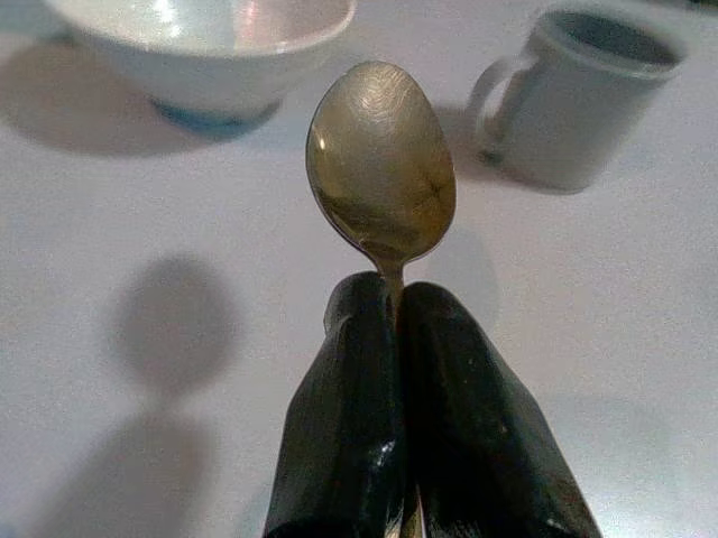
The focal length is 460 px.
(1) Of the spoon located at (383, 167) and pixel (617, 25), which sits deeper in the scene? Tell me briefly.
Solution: Pixel (617, 25), it's more distant.
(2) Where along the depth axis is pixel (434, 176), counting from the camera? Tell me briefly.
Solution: It's about 12.1 centimetres away.
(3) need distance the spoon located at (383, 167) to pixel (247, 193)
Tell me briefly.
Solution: Roughly 13.1 centimetres in a straight line.
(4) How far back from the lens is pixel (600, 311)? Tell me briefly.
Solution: Looks like 21.5 centimetres.
